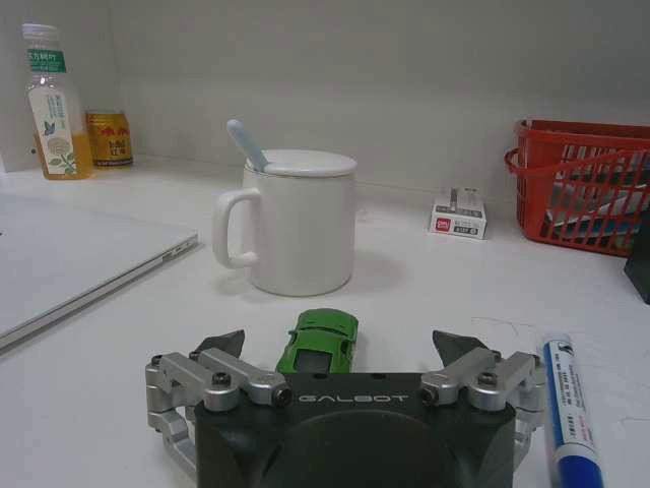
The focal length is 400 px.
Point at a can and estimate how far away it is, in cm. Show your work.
Pixel: (107, 137)
Edges: (106, 113), (111, 166)
Span in pixels = sqrt((111 - 106)**2 + (166 - 113)**2) = 53 px
Actual span ~ 8.2 cm
Distance = focal length * actual span / span in pixels = 400 * 8.2 / 53 = 61.9 cm
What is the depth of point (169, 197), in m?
0.524
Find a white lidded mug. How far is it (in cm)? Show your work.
Pixel: (300, 218)
Edges: (213, 219), (353, 224)
Span in pixels = sqrt((353 - 213)**2 + (224 - 219)**2) = 140 px
Actual span ~ 10.4 cm
Distance = focal length * actual span / span in pixels = 400 * 10.4 / 140 = 29.7 cm
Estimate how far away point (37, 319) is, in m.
0.243
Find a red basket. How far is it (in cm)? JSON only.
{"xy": [589, 198], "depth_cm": 38.2}
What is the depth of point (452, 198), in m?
0.490
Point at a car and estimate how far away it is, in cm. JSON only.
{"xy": [320, 341], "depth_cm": 19.6}
